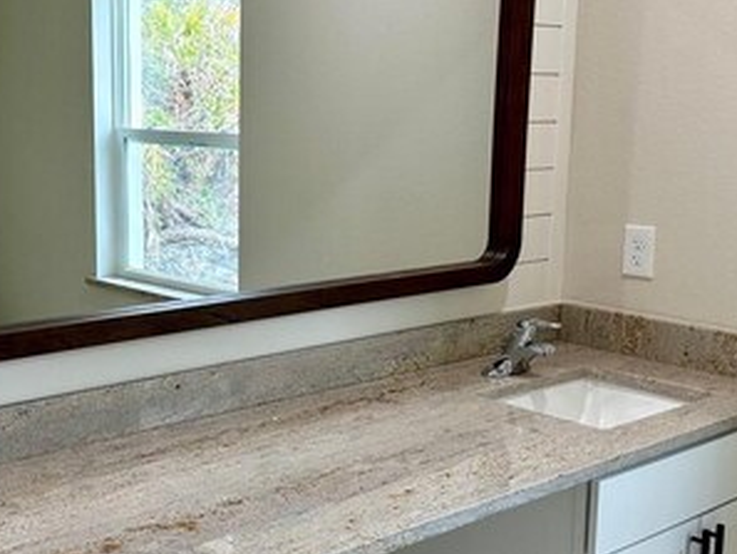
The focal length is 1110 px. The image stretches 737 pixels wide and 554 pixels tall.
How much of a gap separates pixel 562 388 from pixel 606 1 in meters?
0.88

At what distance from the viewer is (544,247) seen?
269 cm

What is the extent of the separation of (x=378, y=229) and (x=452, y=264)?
0.73 feet

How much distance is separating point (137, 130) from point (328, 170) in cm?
46

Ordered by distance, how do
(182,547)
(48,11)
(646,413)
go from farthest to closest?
(646,413) → (48,11) → (182,547)

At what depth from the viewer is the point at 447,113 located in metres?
2.44

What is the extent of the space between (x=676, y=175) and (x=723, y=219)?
142 mm

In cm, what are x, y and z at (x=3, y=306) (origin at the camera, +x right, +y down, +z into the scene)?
(-57, 5, 168)

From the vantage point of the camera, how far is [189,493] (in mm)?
1630

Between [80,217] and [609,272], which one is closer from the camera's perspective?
[80,217]

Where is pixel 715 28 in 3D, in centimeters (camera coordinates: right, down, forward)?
(72, -52, 243)

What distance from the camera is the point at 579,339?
272cm

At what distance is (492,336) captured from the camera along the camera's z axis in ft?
8.48

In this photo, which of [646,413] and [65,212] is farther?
[646,413]

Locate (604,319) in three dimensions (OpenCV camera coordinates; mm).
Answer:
(541, 97, 2667)

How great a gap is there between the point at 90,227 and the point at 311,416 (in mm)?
544

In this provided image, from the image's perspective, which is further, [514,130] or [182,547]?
[514,130]

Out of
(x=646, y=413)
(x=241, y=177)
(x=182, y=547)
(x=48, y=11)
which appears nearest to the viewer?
(x=182, y=547)

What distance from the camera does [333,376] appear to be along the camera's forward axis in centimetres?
223

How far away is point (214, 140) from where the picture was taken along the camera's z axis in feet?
6.62

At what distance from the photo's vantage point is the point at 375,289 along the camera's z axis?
2.26m

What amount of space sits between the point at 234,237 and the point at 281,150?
206 millimetres

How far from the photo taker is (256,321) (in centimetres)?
206
